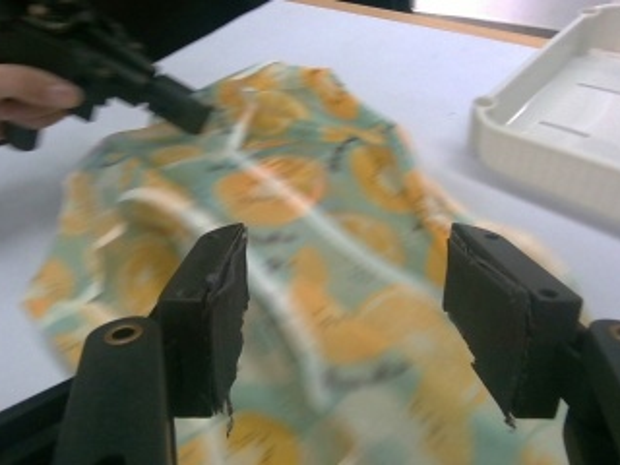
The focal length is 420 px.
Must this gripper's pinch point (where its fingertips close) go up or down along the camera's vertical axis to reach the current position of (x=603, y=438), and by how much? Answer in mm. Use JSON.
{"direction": "down", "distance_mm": 25}

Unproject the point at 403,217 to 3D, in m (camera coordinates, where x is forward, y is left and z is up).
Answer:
(0.247, -0.055, 0.009)

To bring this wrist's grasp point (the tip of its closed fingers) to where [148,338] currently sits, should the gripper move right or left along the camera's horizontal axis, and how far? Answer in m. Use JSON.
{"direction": "left", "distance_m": 0.034}

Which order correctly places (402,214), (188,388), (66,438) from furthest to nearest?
(402,214) → (188,388) → (66,438)

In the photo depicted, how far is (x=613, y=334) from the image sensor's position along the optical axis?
0.066 meters

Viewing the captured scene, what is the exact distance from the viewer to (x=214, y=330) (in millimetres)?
71

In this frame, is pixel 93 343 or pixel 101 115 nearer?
pixel 93 343

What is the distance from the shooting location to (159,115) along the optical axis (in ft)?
0.941

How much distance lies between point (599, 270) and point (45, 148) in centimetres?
47.8

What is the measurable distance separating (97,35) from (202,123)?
0.272 ft

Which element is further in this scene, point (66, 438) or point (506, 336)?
point (506, 336)

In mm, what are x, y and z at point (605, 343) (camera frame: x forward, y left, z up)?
(63, -45, -17)

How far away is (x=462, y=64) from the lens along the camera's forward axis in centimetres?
39.6

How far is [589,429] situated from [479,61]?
40.0 centimetres

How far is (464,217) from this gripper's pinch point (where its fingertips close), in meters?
0.177

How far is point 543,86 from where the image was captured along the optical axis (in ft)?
1.121

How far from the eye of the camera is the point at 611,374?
0.058 meters

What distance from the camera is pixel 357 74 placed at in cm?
41.4

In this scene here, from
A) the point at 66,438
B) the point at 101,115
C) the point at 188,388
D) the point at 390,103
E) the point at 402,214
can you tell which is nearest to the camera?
the point at 66,438

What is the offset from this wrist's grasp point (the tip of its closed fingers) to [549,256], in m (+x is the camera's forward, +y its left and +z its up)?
(0.129, -0.129, -0.008)

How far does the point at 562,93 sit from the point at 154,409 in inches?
15.19

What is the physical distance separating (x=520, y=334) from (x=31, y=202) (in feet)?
1.329

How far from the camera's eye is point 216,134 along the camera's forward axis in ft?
0.950

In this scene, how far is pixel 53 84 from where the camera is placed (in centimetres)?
26.8

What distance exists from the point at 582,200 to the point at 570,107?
0.366ft

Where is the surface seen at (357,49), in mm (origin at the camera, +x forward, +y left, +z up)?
(449, -51, 196)
